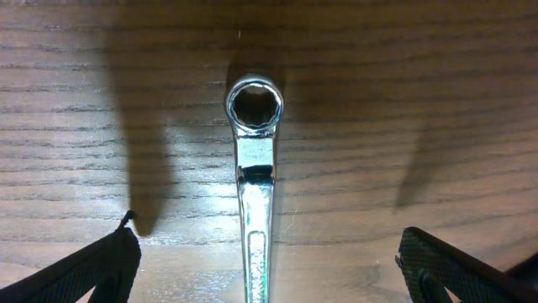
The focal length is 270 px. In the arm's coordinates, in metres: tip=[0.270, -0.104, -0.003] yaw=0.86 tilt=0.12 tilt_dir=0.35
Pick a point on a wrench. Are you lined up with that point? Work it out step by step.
Wrench: at (254, 169)
Where the gripper would land: (265, 250)
Error right in the image ~ -0.003 m
Error up in the image ~ 0.034 m
Image right, in the arm's axes = (cos(yaw), sin(yaw)) = (cos(0.86), sin(0.86)) = (0.652, 0.758)
Image up, in the arm's axes = (-sin(yaw), cos(yaw)) = (-0.758, 0.652)
Move = error right * image right + error up * image up = -0.003 * (0.652, 0.758) + 0.034 * (-0.758, 0.652) = (-0.028, 0.020) m
Target = tip + move = (0.270, -0.104) + (-0.028, 0.020) = (0.242, -0.084) m
Length of the move = sqrt((-0.028)**2 + 0.020**2) = 0.034 m
Lined up (within 0.02 m)? 0.034 >= 0.02, so no
